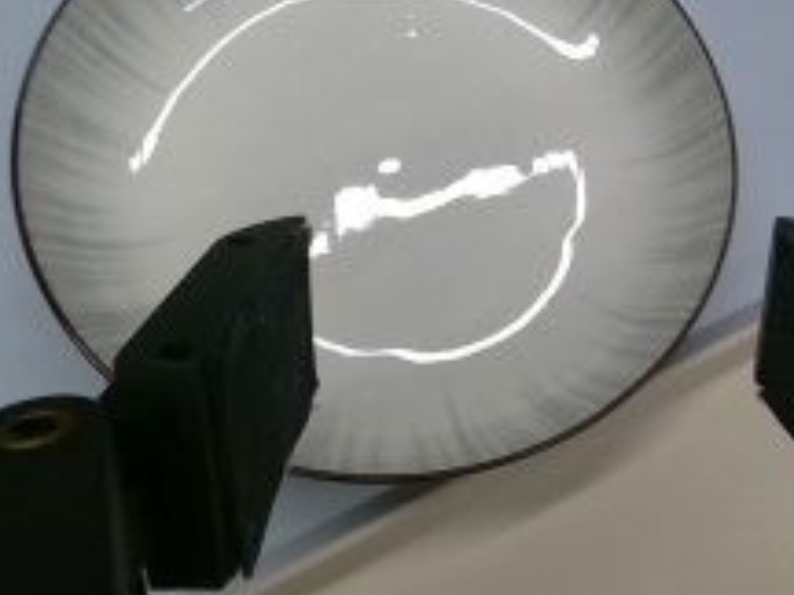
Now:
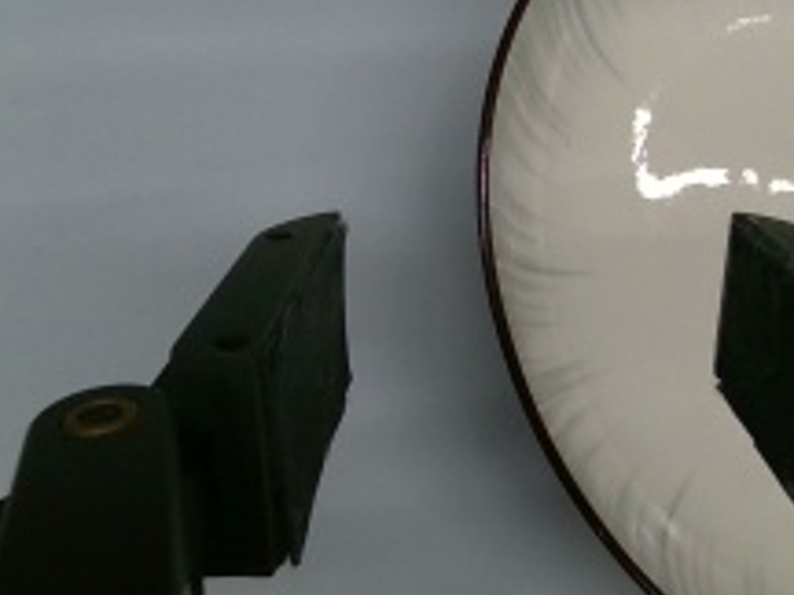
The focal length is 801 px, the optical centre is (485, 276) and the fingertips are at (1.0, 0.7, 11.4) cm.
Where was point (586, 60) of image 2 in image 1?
[128, 87]
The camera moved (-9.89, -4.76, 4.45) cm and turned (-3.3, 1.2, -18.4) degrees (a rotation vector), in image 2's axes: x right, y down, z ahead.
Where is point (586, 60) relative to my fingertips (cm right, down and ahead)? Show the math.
Same point in image 1: (128, 87)
Lens distortion: small
Without the rotation = (128, 87) rotated by (3.3, -1.2, 18.4) degrees = (189, -73)
Shift in x = 189 - 586 = -397 px
Pixels from centre = 189 - 485 = -296 px
Depth = (focal length * move right - pixels from centre * move ahead) / shift = (801 * (-9.89) - (-296) * 4.45) / (-397) = (-7921.89 - (-1317.2)) / (-397) = -6604.69 / (-397) = 16.6 cm
Right of the camera = (x - centre x) * depth / focal length = (586 - 485) * 16.6 / 801 = 2.1 cm
Down from the camera = (y - centre y) * depth / focal length = (60 - 276) * 16.6 / 801 = -4.5 cm
Offset = (right, down, depth) - fingertips = (2.1, -4.5, 16.6) - (1.0, 0.7, 11.4) = (1.1, -5.2, 5.2) cm
Would the fingertips close on that exact spot? no
